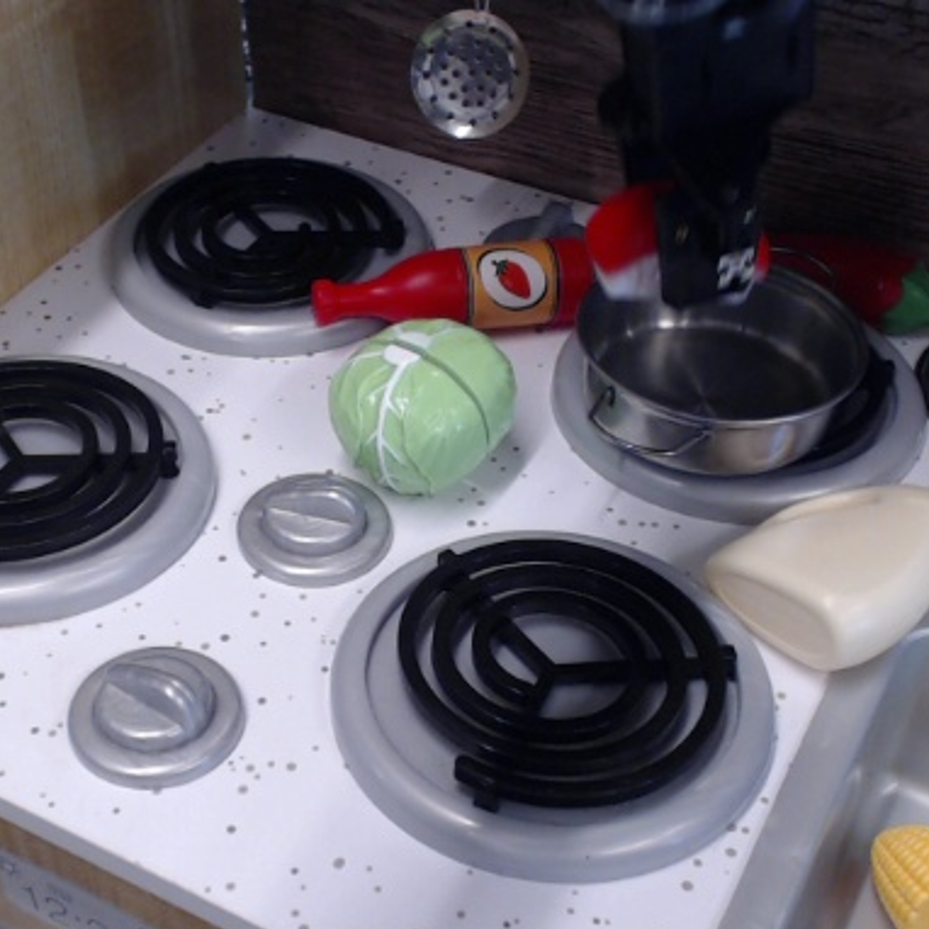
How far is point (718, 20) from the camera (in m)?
0.398
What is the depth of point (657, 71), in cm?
41.3
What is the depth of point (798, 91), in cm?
42.6
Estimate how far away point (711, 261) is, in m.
0.436
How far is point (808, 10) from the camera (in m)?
0.404
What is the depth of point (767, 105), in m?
0.428
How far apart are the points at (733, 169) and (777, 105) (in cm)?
2.2
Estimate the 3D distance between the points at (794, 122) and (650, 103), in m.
0.044
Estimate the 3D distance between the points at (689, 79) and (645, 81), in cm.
1.5
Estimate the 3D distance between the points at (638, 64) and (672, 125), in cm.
2.1
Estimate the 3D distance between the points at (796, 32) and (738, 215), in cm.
5.1
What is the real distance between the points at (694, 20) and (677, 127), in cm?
3.6
